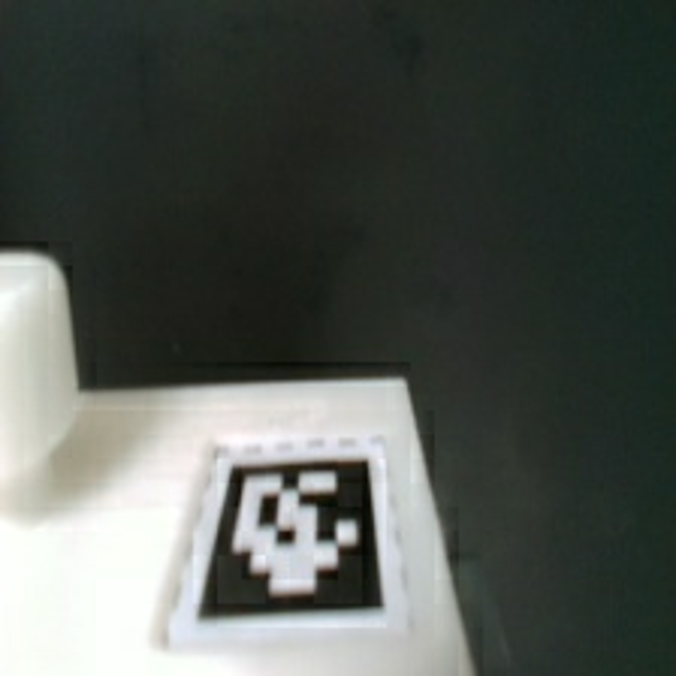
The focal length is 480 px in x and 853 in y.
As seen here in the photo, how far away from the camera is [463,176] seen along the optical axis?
12.9 cm

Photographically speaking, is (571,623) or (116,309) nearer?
(116,309)

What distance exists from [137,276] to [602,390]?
13.5 centimetres

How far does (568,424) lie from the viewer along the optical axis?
144 millimetres

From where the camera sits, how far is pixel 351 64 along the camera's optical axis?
0.12m

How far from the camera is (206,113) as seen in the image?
0.12 metres

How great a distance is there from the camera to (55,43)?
118 mm

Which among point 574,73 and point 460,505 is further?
point 460,505

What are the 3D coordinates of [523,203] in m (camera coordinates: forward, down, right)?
(0.131, -0.020, 0.050)

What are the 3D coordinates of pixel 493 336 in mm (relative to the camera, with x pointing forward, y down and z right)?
(138, 1, 43)

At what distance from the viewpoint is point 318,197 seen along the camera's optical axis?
0.420 ft

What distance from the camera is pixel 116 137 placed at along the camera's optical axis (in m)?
0.12

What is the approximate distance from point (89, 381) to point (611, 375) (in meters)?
0.15

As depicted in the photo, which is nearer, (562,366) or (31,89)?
(31,89)

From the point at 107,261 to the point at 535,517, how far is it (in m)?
0.13

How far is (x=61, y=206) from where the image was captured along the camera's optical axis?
0.12 meters

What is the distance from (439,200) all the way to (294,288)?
42mm

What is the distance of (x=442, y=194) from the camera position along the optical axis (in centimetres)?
13.0

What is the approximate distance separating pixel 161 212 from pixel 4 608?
0.236 ft

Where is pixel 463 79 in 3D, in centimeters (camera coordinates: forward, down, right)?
(12.4, -3.7, 3.1)

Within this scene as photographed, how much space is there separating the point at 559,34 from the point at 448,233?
4.0 cm
